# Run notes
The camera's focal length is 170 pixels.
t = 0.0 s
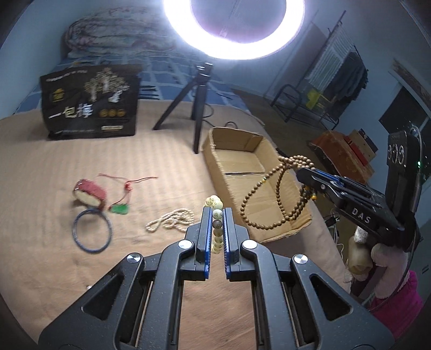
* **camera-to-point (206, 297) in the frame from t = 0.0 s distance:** 20 centimeters
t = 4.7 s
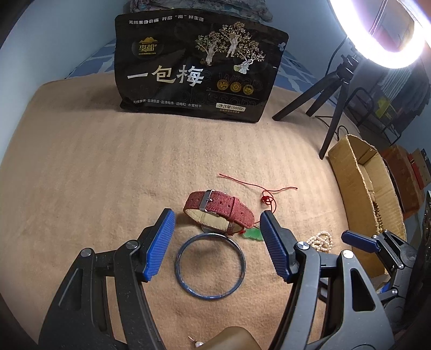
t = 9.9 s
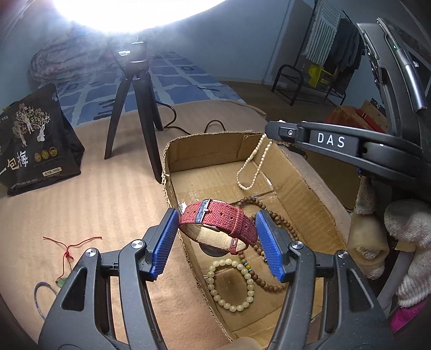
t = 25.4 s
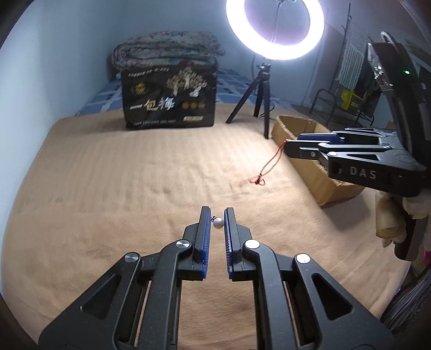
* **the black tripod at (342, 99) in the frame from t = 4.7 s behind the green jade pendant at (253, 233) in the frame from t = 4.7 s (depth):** 4 centimeters
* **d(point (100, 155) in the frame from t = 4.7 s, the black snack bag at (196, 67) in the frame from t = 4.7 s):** 18 centimeters
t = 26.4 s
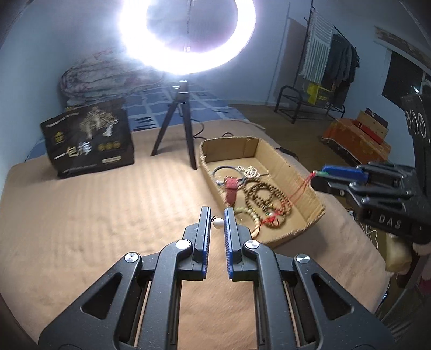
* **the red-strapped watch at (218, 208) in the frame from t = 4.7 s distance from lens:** 13 centimeters
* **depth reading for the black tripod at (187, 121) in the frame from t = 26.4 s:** 36 centimeters
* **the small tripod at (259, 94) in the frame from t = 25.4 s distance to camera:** 45 centimeters
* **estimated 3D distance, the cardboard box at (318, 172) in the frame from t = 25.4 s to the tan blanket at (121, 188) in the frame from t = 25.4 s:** 35 centimeters
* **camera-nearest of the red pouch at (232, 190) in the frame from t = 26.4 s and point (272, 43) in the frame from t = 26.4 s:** The red pouch at (232, 190) in the frame from t = 26.4 s
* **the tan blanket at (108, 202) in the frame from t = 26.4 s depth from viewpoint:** 28 centimeters
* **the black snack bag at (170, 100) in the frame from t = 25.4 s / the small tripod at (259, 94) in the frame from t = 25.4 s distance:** 26 centimeters
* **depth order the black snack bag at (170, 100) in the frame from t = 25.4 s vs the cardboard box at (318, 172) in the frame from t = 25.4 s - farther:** The black snack bag
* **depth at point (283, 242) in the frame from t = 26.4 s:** 24 centimeters
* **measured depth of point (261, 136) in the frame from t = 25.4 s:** 43 centimeters
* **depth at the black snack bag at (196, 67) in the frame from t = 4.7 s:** 20 centimeters
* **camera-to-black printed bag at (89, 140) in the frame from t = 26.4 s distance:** 30 centimeters
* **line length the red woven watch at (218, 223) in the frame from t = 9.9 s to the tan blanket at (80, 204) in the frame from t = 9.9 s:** 22 centimeters
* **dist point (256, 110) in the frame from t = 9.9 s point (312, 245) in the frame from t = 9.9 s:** 42 centimeters
